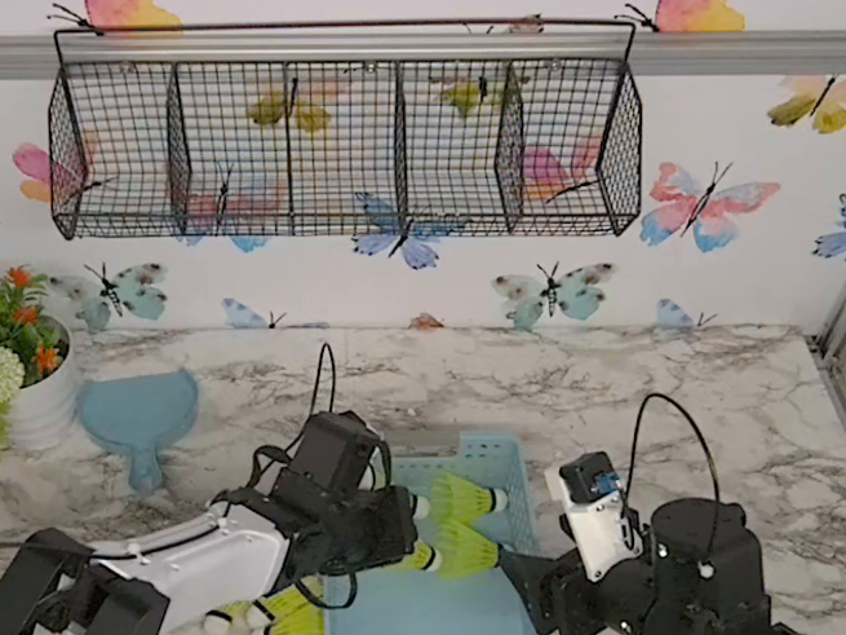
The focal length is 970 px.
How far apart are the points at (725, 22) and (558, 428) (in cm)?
45.8
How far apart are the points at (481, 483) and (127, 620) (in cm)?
59.3
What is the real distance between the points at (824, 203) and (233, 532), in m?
0.84
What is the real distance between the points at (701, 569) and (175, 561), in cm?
34.0
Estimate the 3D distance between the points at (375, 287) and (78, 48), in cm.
44.3
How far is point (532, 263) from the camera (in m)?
1.19
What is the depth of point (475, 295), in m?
1.23
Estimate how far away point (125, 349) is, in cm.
123.3
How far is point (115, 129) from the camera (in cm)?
99.6
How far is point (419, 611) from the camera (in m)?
0.99
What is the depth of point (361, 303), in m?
1.23
